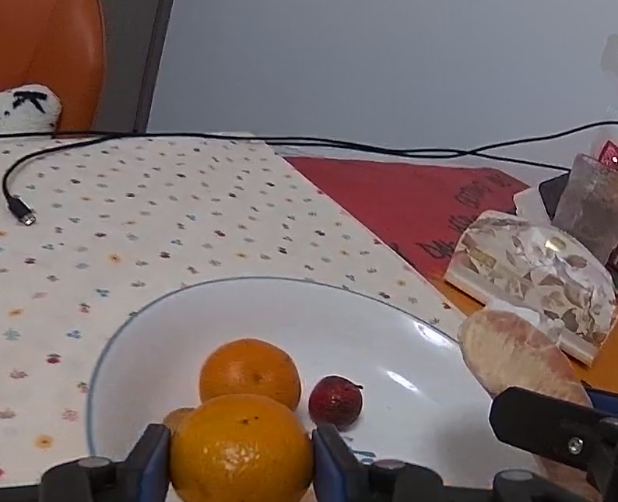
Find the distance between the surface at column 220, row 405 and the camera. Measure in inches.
Its depth is about 5.7 in.
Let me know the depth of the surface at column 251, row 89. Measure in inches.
The depth is 55.4 in.
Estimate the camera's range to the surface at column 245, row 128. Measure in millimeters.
About 1442 mm.
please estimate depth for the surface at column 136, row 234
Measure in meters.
Maybe 0.370 m.
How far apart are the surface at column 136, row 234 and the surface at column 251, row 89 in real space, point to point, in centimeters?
~110.8 cm
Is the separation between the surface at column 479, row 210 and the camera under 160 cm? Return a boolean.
true
